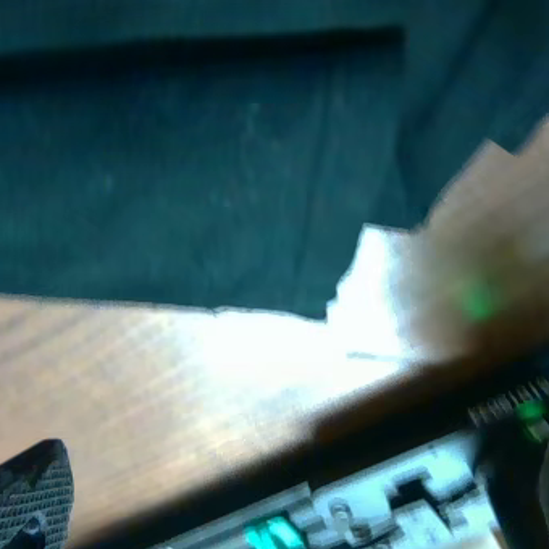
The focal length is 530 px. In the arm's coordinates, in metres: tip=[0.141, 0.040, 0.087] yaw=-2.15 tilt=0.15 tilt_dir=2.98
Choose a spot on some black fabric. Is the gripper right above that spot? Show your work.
Black fabric: at (125, 150)
Going straight down, the gripper lands at: (286, 248)
Error right in the image ≈ -0.044 m
Error up in the image ≈ 0.035 m
Image right, in the arm's axes = (cos(yaw), sin(yaw)) = (cos(-2.15), sin(-2.15)) = (-0.547, -0.837)
Image up, in the arm's axes = (-sin(yaw), cos(yaw)) = (0.837, -0.547)
Move = error right · image right + error up · image up = -0.044 · (-0.547, -0.837) + 0.035 · (0.837, -0.547) = (0.053, 0.018) m
New position = tip + move = (0.141, 0.040) + (0.053, 0.018) = (0.194, 0.058) m
Distance to move = √(0.053² + 0.018²) = 0.056 m
Lined up (within 0.02 m)? 0.056 ≥ 0.02, so no
